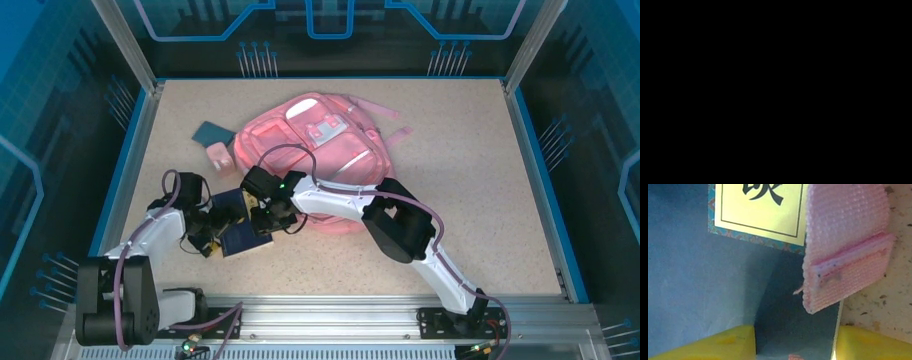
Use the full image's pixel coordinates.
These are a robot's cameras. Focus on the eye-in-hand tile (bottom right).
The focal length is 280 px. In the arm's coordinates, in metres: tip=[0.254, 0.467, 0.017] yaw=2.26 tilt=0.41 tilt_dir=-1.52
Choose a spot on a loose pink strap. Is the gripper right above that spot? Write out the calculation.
Loose pink strap: at (848, 225)
Going straight down, the gripper lands at: (796, 338)
Error right in the picture ≈ 0.018 m
Error up in the picture ≈ 0.041 m
Picture right, in the arm's axes = (cos(yaw), sin(yaw)) = (cos(2.26), sin(2.26)) = (-0.636, 0.772)
Picture up, in the arm's axes = (-sin(yaw), cos(yaw)) = (-0.772, -0.636)
Move = error right * picture right + error up * picture up = 0.018 * (-0.636, 0.772) + 0.041 * (-0.772, -0.636) = (-0.043, -0.012) m
Target = tip + move = (0.254, 0.467) + (-0.043, -0.012) = (0.211, 0.455) m
Distance to move = sqrt((-0.043)^2 + (-0.012)^2) = 0.045 m
Lined up (within 0.02 m)? 0.045 >= 0.02, so no
